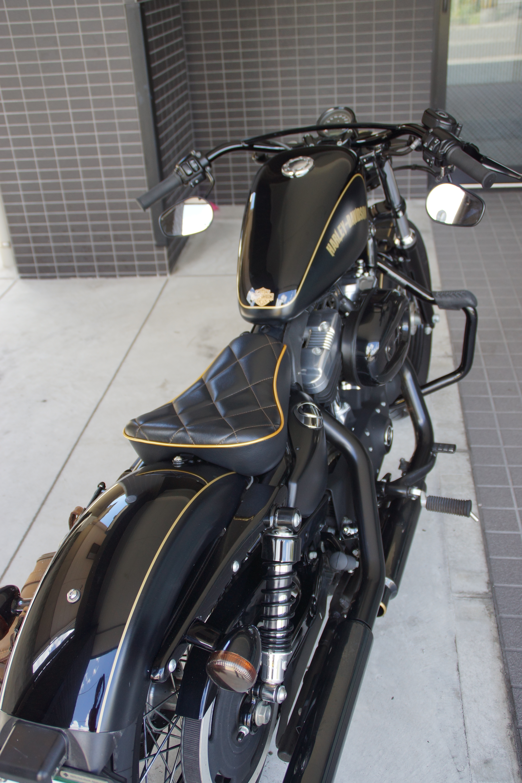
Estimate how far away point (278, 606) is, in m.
1.226
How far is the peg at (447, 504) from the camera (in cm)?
168.9
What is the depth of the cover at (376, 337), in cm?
167.1
